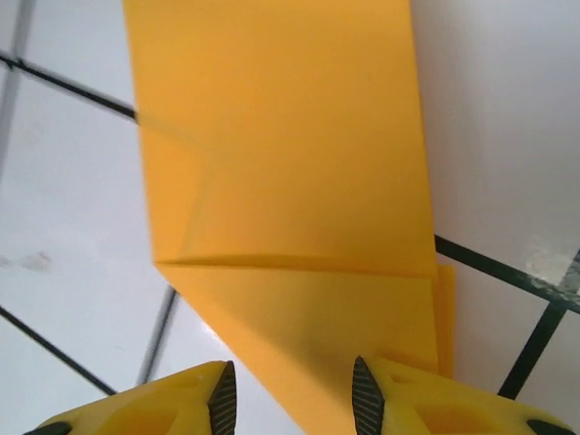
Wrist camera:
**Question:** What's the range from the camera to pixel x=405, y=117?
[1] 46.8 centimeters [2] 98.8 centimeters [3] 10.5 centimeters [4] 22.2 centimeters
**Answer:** 3

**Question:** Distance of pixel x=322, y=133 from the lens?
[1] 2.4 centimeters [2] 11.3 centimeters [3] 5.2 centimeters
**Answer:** 2

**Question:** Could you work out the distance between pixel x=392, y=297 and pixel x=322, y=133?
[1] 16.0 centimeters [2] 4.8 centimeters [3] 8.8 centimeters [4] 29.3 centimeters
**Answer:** 2

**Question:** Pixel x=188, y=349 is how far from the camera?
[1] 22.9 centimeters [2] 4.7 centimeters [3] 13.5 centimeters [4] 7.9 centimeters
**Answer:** 3

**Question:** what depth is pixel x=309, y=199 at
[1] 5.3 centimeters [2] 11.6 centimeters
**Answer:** 2

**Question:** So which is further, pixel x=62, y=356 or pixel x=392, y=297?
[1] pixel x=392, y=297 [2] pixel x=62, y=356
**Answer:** 2

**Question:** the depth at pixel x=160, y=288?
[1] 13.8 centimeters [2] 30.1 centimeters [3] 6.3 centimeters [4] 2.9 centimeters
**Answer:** 1

